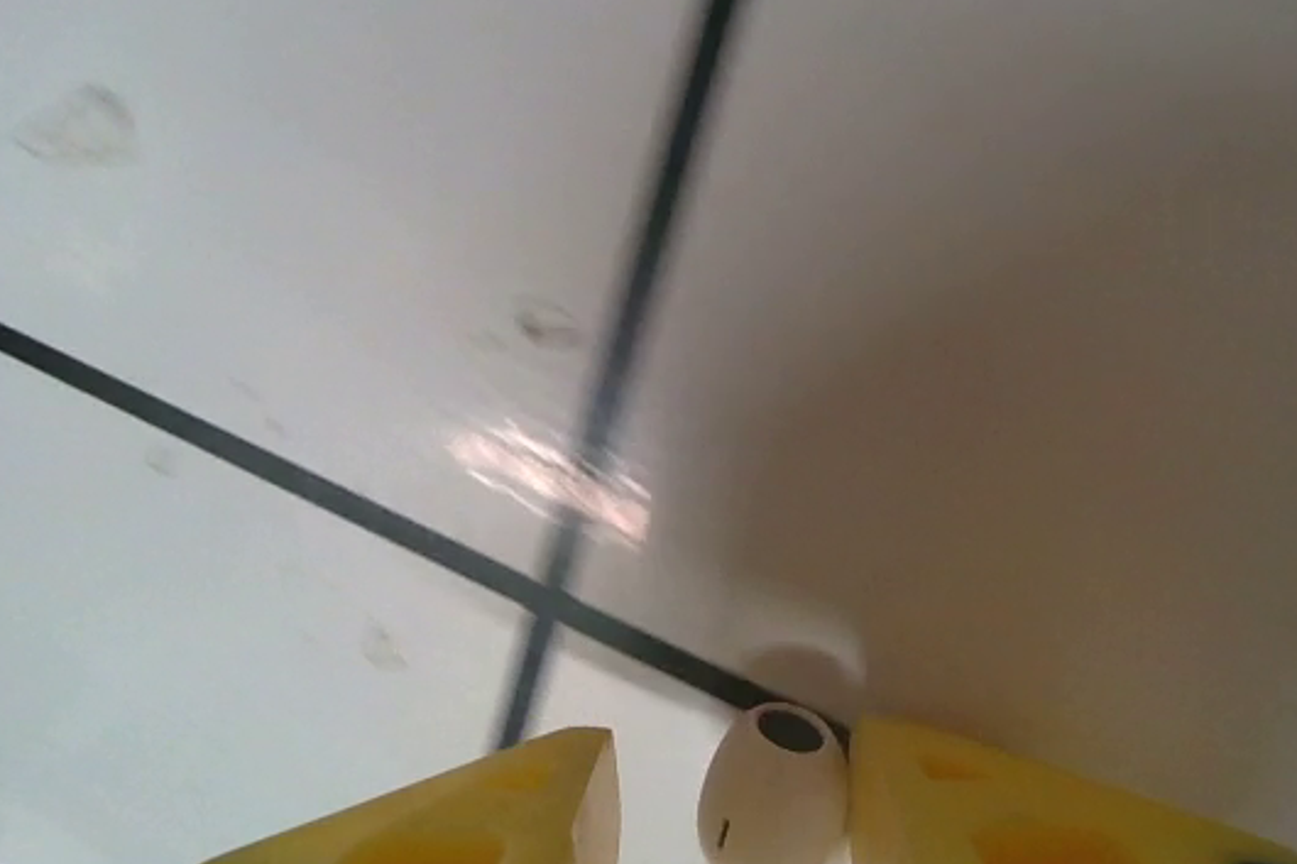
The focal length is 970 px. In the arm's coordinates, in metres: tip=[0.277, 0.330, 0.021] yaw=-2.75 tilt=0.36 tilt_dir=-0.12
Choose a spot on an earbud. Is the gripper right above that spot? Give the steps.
Earbud: at (772, 799)
Where the gripper would land: (733, 766)
Error right in the image ≈ 0.003 m
Error up in the image ≈ -0.002 m
Image right, in the arm's axes = (cos(yaw), sin(yaw)) = (cos(-2.75), sin(-2.75)) = (-0.924, -0.382)
Image up, in the arm's axes = (-sin(yaw), cos(yaw)) = (0.382, -0.924)
Move = error right * image right + error up * image up = 0.003 * (-0.924, -0.382) + (-0.002) * (0.382, -0.924) = (-0.004, 0.001) m
Target = tip + move = (0.277, 0.330) + (-0.004, 0.001) = (0.273, 0.331) m
Length of the move = sqrt((-0.004)^2 + 0.001^2) = 0.004 m
Lined up (within 0.02 m)? 0.004 < 0.02, so yes
